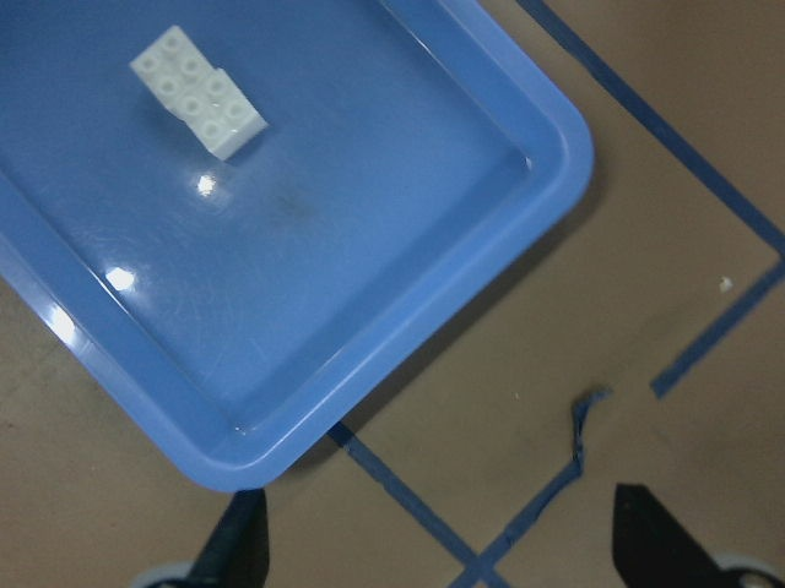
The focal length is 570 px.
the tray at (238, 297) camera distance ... 12.1 inches
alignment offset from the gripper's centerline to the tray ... left 3.8 inches; up 1.6 inches
